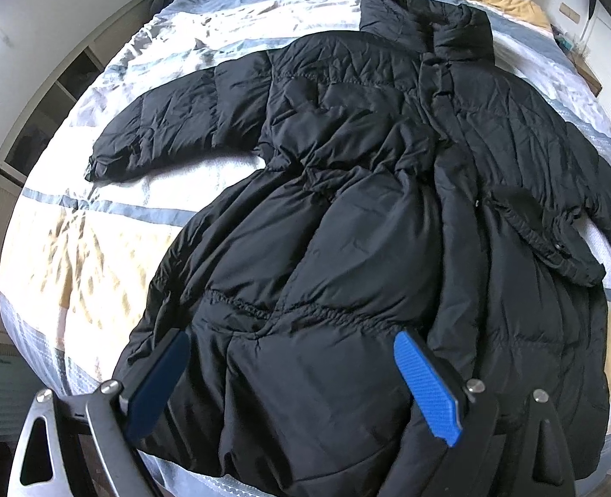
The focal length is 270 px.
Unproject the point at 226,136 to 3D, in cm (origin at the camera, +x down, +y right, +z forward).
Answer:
(-14.1, -9.8, 30.3)

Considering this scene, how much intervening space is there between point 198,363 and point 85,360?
243 millimetres

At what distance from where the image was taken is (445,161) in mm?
250

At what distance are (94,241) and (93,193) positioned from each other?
10.5 cm

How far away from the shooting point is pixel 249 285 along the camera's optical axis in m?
0.231

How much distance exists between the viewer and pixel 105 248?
32.2cm

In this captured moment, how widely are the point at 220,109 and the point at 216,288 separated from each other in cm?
23.8

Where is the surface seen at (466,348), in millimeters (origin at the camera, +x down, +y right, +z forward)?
(76, 127, 169)

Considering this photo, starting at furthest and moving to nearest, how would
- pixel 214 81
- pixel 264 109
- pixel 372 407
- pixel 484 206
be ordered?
1. pixel 214 81
2. pixel 264 109
3. pixel 484 206
4. pixel 372 407

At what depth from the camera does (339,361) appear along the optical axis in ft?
0.605

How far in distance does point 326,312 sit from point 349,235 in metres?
0.065

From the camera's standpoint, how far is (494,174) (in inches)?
10.03

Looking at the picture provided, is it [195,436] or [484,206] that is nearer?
[195,436]

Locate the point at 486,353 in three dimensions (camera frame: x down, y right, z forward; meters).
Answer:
(0.088, 0.156, 0.176)

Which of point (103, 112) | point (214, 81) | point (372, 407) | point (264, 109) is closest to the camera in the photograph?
point (372, 407)

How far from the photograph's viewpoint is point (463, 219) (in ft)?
0.687

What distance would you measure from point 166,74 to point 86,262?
439mm

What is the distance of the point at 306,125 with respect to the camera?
266 millimetres

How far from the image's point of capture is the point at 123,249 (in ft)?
1.027

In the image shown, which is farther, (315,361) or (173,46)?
(173,46)

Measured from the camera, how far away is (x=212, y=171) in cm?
32.8

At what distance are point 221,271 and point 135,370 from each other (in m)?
0.172

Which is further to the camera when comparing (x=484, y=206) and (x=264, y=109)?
(x=264, y=109)
